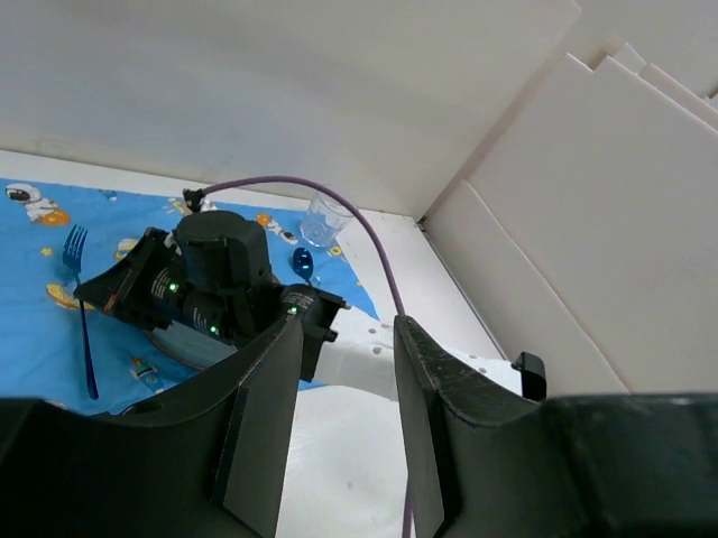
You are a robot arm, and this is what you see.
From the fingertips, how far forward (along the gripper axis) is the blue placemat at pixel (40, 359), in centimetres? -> 12.9
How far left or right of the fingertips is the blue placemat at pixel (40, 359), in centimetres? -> left: 31.7
